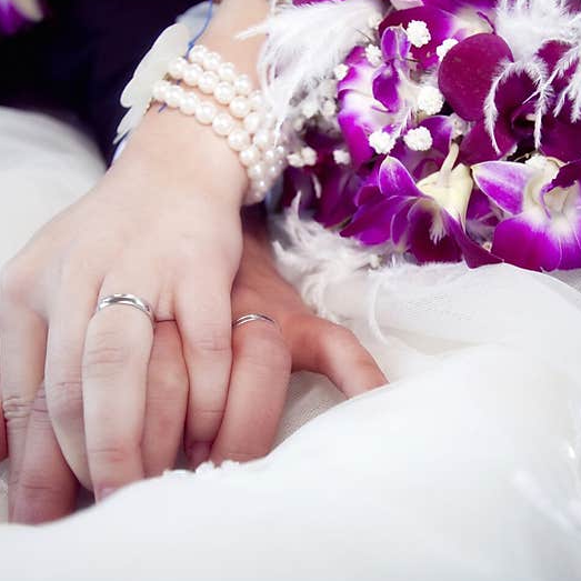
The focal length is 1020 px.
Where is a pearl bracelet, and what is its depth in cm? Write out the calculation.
Pixel: (220, 89)
Edges: (144, 56), (284, 167)
Size in pixels = √((284 - 144)² + (167 - 56)²) = 179 px
Physical size ≈ 6.9 cm
Depth = focal length × physical size / size in pixels = 1020 × 6.9 / 179 = 39.3 cm
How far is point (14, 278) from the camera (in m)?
0.36
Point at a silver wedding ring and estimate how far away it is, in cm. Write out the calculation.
Pixel: (126, 302)
Edges: (98, 300), (153, 311)
Size in pixels = √((153 - 98)² + (311 - 300)²) = 56 px
Physical size ≈ 1.8 cm
Depth = focal length × physical size / size in pixels = 1020 × 1.8 / 56 = 32.8 cm
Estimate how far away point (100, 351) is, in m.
0.32
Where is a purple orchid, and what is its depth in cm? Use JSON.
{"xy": [567, 212], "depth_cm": 32.5}
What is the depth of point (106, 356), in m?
0.32
